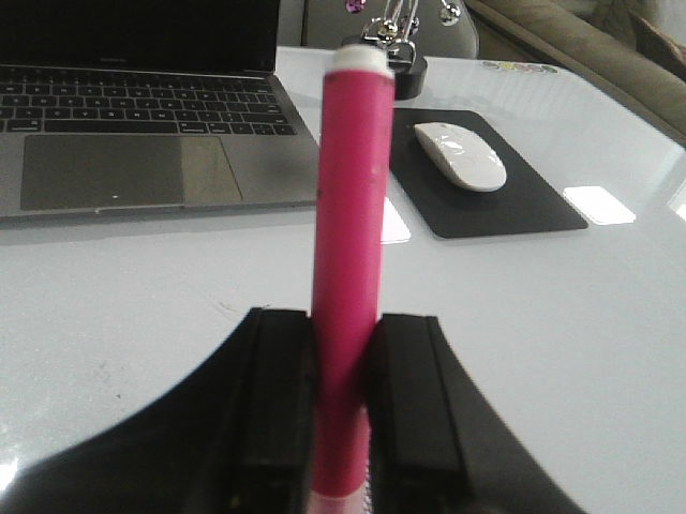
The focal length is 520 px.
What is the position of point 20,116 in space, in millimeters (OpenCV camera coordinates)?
(-240, -87, 394)

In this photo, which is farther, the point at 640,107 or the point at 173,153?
the point at 640,107

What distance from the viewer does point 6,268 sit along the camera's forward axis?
30.0 centimetres

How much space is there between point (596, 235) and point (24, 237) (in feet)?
1.465

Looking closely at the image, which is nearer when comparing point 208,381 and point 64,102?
point 208,381

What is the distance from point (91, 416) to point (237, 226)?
6.25 inches

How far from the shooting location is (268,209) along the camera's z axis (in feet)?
1.290

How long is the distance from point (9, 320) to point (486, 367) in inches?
10.58

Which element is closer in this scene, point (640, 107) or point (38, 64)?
point (38, 64)

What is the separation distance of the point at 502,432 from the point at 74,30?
1.645 ft

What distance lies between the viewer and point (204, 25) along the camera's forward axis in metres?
0.496

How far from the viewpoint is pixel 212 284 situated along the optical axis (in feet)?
1.069

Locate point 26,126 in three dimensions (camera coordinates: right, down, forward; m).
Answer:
(-0.231, -0.077, 0.385)

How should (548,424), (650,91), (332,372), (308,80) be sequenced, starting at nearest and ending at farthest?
(332,372) < (548,424) < (308,80) < (650,91)

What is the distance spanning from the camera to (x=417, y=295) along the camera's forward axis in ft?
1.185

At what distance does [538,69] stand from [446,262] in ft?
1.744

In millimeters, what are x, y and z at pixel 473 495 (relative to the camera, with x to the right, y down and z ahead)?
(17, 34, 68)

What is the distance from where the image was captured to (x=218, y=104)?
475mm

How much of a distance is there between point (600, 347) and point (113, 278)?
32.0 centimetres

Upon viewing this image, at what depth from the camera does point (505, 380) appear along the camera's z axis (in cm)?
32.2

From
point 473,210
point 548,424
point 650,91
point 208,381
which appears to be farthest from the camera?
point 650,91

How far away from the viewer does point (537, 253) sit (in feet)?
1.415

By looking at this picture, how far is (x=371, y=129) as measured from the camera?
9.9 centimetres
